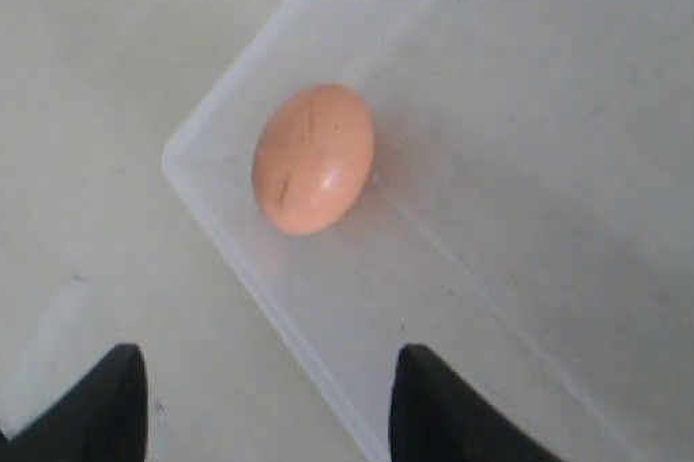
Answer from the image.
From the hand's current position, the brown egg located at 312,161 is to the right.
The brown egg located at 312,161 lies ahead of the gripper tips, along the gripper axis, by 0.118m.
